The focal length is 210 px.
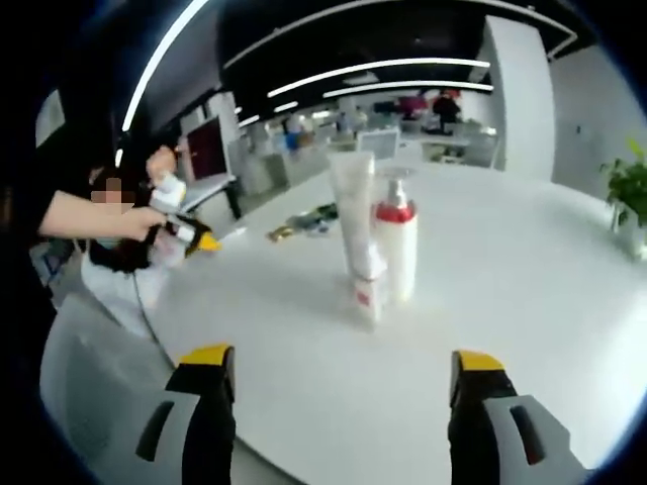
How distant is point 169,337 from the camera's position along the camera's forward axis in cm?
26.1

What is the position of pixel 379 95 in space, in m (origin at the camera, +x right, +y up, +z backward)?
(0.903, 3.322, -3.563)

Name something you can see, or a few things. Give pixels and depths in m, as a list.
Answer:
- red-collared pump bottle (397,248): 0.219 m
- tall tube (353,207): 0.236 m
- small tube (369,290): 0.204 m

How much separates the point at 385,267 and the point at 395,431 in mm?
162

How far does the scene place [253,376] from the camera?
0.676 ft

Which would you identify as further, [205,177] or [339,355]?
[205,177]

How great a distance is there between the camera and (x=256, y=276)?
371mm

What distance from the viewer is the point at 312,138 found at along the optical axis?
2950 mm

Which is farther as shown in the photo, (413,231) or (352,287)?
(352,287)

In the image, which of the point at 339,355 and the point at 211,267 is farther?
the point at 211,267

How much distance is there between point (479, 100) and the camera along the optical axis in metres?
2.888

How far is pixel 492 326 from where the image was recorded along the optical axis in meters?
0.200

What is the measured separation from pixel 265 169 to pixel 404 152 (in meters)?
2.382

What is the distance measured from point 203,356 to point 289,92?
5.587 metres

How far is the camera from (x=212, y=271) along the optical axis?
416mm

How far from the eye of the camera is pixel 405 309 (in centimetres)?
25.7

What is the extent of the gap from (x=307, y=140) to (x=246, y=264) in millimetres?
2980

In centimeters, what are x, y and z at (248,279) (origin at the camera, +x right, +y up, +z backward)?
(-16.2, -4.9, -36.7)
